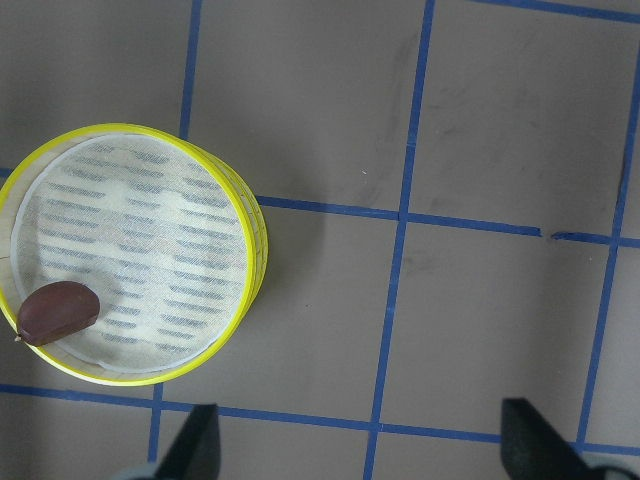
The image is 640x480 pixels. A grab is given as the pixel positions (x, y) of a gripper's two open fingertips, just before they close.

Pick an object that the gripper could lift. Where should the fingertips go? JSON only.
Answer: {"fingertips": [[42, 272], [79, 343]]}

